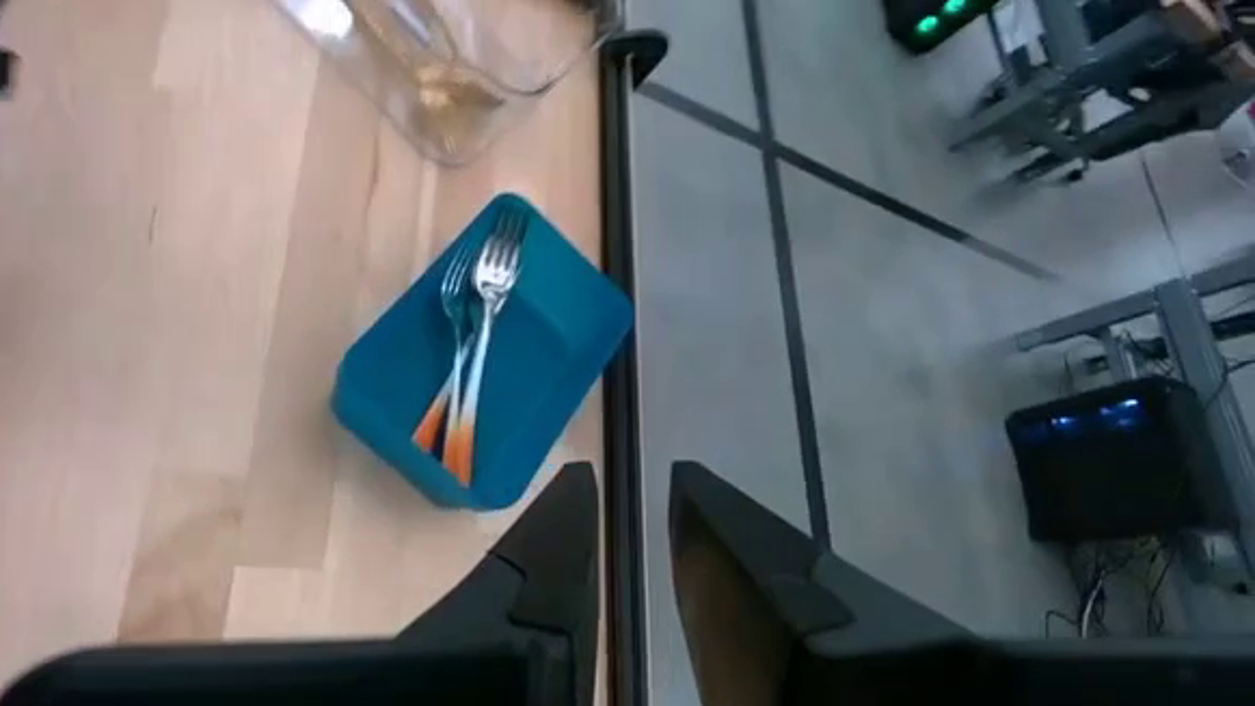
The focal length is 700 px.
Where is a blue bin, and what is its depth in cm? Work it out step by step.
Location: (532, 398)
Endpoints: (393, 467), (588, 261)
Apparent size = sqrt((588 - 393)**2 + (467 - 261)**2) = 284 px
Real size ~ 19.2 cm
Depth = focal length * real size / apparent size = 700 * 19.2 / 284 = 47.3 cm
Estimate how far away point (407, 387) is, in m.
0.46
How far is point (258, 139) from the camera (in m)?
0.45
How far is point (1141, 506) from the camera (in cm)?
217.9
